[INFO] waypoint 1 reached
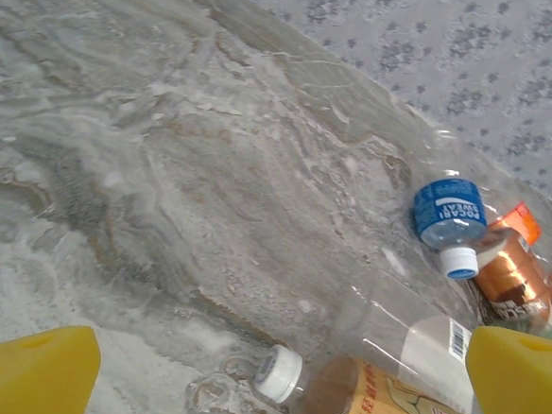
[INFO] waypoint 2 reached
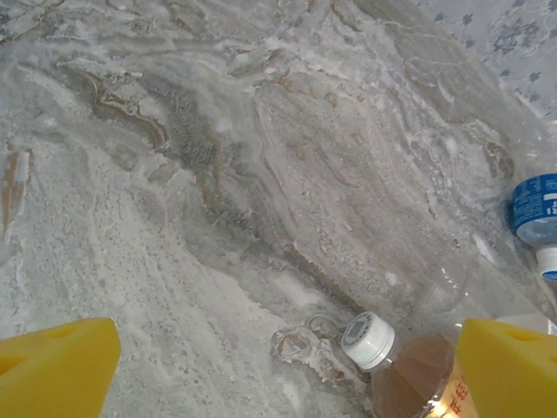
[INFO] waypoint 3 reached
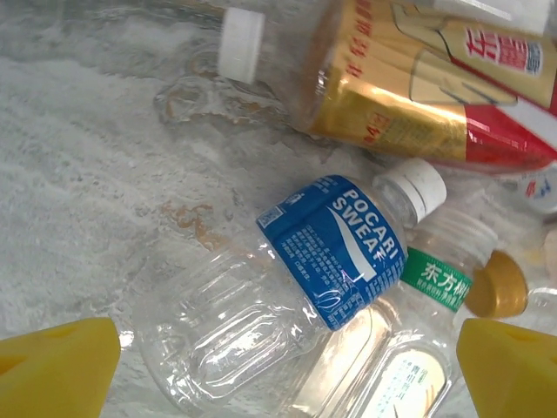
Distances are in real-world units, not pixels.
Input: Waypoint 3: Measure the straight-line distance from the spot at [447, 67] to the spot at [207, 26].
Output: roughly 12.4 centimeters
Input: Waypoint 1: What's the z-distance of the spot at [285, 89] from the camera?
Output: roughly 41.2 centimeters
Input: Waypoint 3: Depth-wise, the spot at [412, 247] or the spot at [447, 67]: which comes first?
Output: the spot at [447, 67]
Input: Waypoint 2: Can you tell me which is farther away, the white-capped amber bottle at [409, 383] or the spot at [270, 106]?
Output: the spot at [270, 106]
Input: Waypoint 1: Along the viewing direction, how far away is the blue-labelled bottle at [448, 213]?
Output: roughly 34.6 centimeters
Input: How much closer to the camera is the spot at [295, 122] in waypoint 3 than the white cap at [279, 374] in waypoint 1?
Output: 3.4 centimeters
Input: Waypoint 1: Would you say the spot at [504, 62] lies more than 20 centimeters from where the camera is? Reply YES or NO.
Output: YES
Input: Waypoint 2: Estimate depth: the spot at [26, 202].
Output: roughly 19.7 centimeters
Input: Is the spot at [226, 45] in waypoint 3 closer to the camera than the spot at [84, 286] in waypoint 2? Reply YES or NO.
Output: YES
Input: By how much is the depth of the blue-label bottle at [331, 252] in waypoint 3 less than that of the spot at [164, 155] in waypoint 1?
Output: 16.0 centimeters
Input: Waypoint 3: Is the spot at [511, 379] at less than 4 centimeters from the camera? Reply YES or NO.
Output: NO
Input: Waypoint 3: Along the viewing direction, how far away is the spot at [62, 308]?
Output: roughly 18.5 centimeters
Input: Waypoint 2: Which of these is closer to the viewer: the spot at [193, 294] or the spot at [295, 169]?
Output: the spot at [193, 294]
